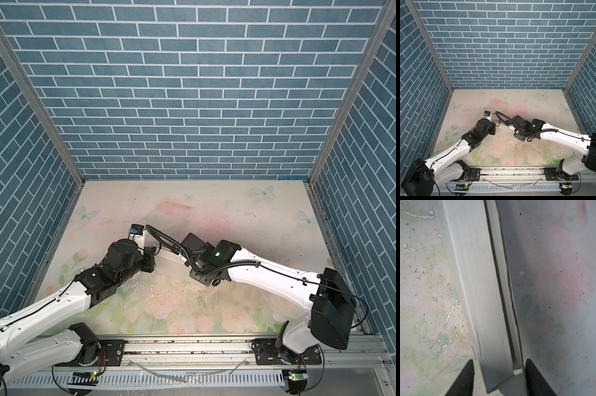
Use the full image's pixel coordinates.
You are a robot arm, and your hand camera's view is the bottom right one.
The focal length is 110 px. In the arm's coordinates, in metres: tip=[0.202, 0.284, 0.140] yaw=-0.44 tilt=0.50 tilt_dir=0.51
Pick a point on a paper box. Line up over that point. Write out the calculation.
Paper box: pixel (473, 283)
Going straight down, the gripper lands at: (496, 365)
Error right in the image ≈ -0.019 m
Error up in the image ≈ 0.063 m
Image right, in the arm's axes = (cos(yaw), sin(yaw)) = (cos(-0.44), sin(-0.44)) = (0.905, -0.426)
Image up, in the arm's axes = (-sin(yaw), cos(yaw)) = (0.426, 0.905)
Move = error right × image right + error up × image up = -0.019 × (0.905, -0.426) + 0.063 × (0.426, 0.905) = (0.010, 0.065) m
Goal = tip + move = (0.202, 0.284) + (0.010, 0.065) = (0.212, 0.349) m
Length of the move = √(0.010² + 0.065²) = 0.066 m
Lined up before moving (within 0.02 m)? 0.066 ≥ 0.02, so no
